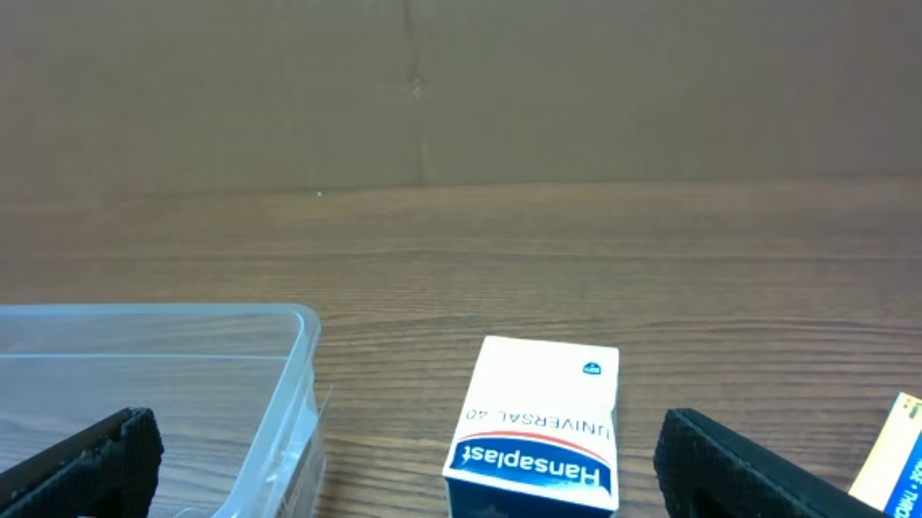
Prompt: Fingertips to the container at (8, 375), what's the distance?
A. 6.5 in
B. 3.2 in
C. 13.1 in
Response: C

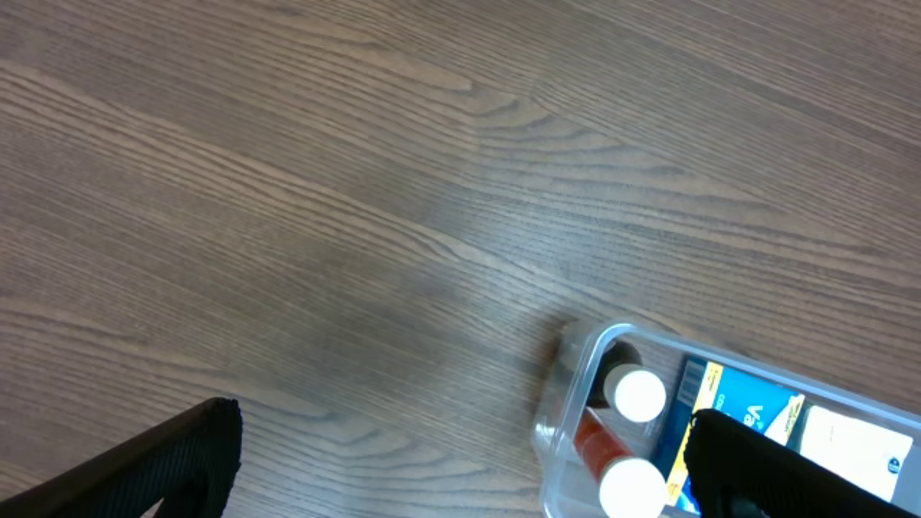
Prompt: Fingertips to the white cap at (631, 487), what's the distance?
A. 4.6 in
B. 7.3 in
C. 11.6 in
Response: B

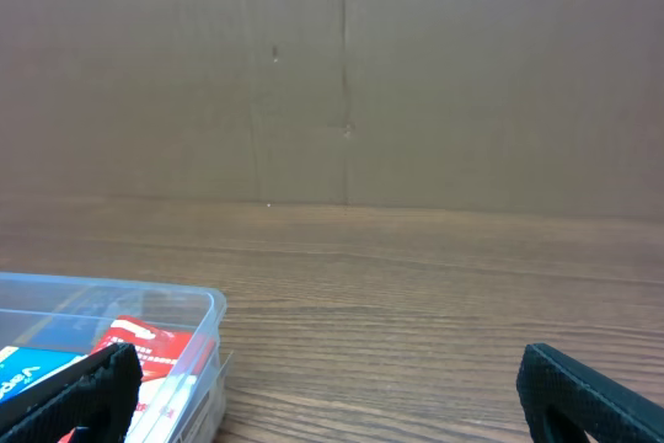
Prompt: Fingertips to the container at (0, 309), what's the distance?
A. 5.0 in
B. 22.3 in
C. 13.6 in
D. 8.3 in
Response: C

